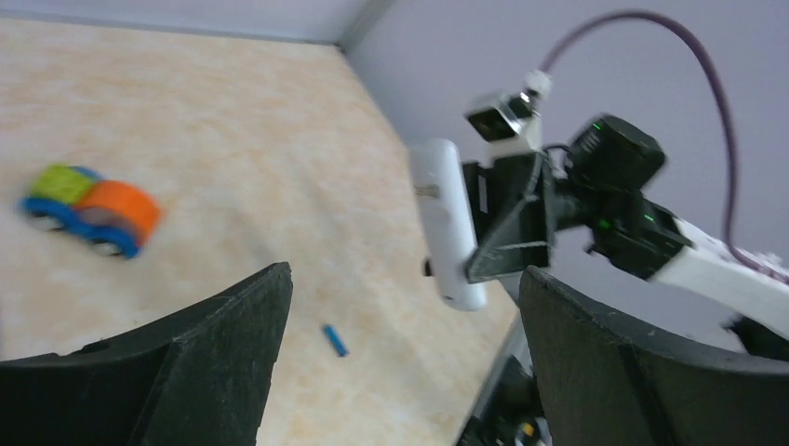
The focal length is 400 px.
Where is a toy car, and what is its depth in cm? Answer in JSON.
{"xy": [77, 203], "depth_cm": 34.5}
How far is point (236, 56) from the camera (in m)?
0.64
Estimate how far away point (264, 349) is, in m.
0.12
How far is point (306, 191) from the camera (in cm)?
59.5
